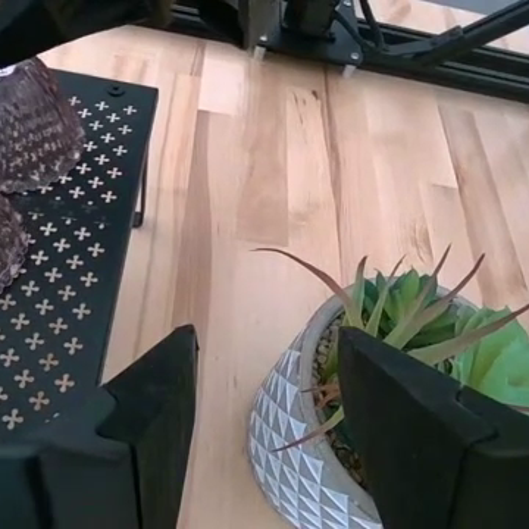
**For the plant at (x=444, y=353), give the up-or-down offset from the gripper's boresight in the wrist image.
[A] up 5 cm
[B] down 5 cm**
B

**Is the gripper more to the left than the plant at (x=444, y=353) is?
[A] No
[B] Yes**
B

**What's the along-axis gap between the gripper tips and the plant at (x=444, y=353)?
[A] 2 cm
[B] 8 cm
[C] 4 cm**
B

